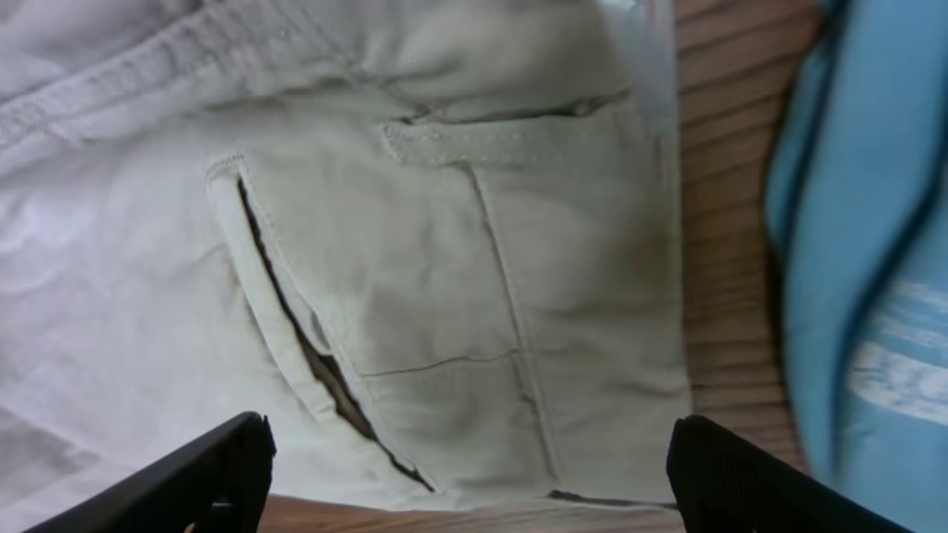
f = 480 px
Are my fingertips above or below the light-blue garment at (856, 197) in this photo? Below
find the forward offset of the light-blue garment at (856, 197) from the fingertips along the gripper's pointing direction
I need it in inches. 2.2 in
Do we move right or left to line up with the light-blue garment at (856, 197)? Right
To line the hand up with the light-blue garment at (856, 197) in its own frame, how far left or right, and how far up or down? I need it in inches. Right: 4.2 in; up: 1.3 in
